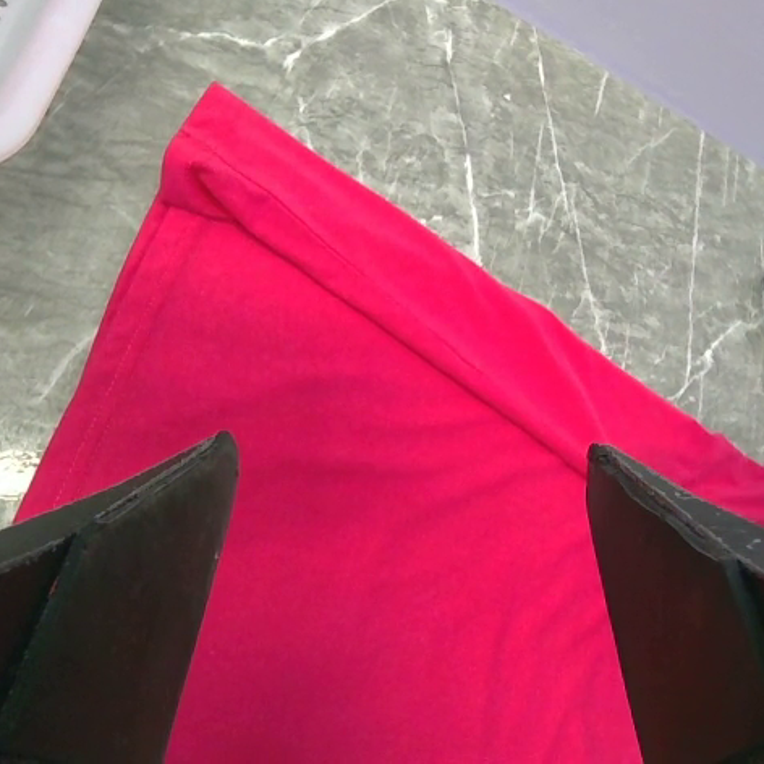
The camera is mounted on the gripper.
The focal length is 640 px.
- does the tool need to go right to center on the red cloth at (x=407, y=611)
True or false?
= false
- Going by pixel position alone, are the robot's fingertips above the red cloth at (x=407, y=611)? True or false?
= true
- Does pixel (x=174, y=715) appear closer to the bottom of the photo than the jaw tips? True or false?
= true
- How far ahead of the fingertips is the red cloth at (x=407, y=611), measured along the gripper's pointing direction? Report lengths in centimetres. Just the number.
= 4.3
